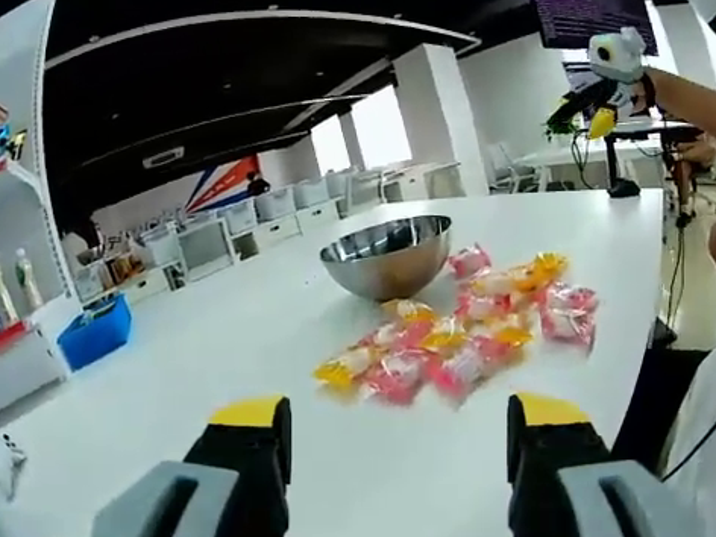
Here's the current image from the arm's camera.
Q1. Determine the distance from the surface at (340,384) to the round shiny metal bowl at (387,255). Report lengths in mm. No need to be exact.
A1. about 159mm

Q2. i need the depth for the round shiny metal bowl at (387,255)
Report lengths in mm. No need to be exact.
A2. about 372mm

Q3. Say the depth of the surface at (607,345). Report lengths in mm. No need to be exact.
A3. about 215mm

